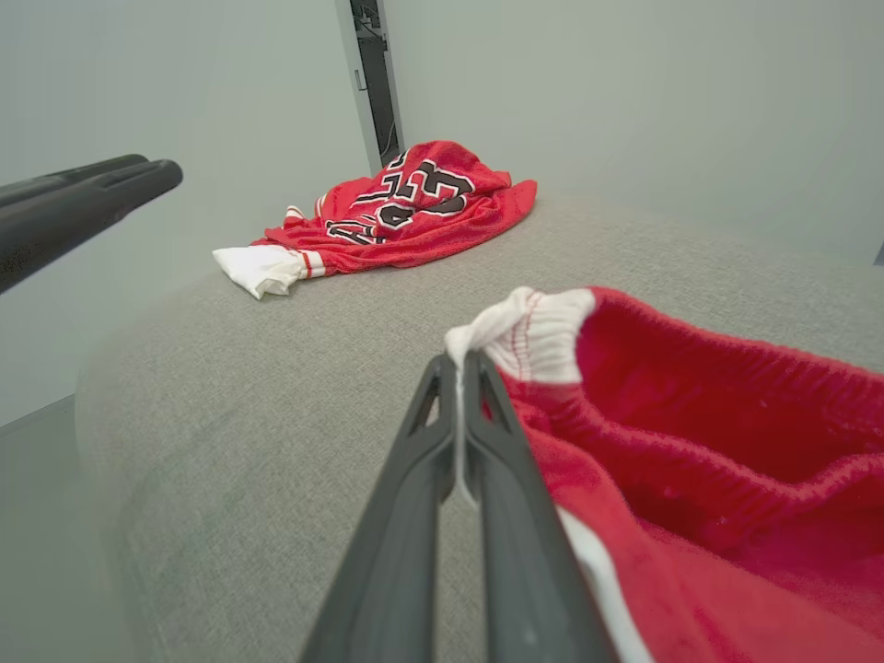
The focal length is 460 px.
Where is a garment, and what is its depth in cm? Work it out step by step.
Position in the image: (403, 217)
Opposite edges: (250, 291), (494, 171)
Span in pixels = sqrt((494 - 250)**2 + (291 - 171)**2) = 272 px
True span ~ 24.4 cm
Depth = focal length * true span / span in pixels = 460 * 24.4 / 272 = 41.3 cm
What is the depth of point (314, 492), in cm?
22.3
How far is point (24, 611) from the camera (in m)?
0.51
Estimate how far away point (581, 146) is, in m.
0.77
